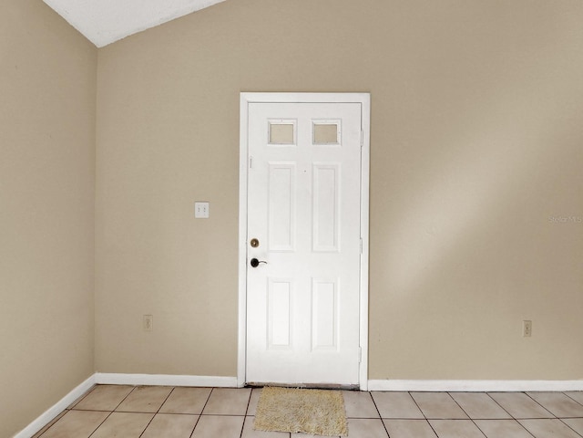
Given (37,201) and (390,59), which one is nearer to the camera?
(37,201)

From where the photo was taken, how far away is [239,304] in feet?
8.14

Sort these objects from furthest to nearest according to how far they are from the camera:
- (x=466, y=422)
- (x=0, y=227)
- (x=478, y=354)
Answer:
(x=478, y=354), (x=466, y=422), (x=0, y=227)

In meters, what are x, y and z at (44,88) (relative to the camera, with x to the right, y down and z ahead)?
(-1.46, -0.77, 2.00)

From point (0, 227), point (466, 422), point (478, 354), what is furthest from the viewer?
point (478, 354)

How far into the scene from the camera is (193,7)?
244cm

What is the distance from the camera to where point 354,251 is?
2.47 m

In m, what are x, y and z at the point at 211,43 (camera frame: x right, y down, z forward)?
(-0.58, -1.28, 2.48)

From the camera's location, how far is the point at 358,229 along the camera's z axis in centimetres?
247

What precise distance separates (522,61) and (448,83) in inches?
21.8

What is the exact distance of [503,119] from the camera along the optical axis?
8.07ft

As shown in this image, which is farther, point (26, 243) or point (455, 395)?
point (455, 395)

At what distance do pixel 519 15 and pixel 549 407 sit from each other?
8.96 ft

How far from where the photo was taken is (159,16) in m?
2.40

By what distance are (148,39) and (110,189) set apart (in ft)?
3.71

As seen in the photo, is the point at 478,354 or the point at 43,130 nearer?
the point at 43,130

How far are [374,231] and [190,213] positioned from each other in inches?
53.3

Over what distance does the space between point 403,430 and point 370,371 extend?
0.48 meters

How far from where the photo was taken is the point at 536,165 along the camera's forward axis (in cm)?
246

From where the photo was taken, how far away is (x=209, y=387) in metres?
2.47

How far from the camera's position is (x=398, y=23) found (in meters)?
2.46

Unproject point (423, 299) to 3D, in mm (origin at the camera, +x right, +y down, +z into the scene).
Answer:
(961, 589, 2471)

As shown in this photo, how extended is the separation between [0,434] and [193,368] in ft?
3.54
